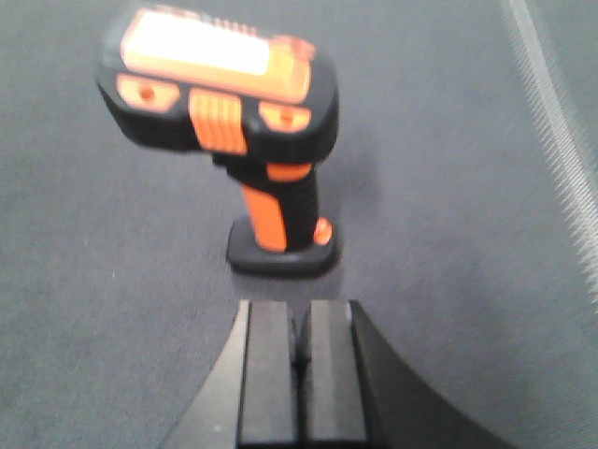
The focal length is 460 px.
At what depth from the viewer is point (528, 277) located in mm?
320

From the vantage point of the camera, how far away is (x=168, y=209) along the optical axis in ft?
1.205

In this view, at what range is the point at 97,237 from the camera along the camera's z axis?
0.355 metres

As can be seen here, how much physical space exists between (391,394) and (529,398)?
24.5cm

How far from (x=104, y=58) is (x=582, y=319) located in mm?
313

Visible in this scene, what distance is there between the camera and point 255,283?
32.6cm

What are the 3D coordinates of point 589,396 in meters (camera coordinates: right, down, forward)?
(0.173, 0.110, 0.276)

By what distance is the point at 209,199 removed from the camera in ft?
1.222

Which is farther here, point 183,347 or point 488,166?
point 488,166

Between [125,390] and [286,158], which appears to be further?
[125,390]

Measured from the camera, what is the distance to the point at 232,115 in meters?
0.177

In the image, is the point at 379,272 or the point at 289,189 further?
the point at 379,272

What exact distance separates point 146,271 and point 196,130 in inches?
7.32

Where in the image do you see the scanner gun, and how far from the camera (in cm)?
(234, 112), 17.7 cm

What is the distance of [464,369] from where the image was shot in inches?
11.33

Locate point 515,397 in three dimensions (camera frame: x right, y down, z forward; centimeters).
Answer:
(12.9, 11.1, 27.8)

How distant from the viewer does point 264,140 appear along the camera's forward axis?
0.182m

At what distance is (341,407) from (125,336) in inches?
10.27
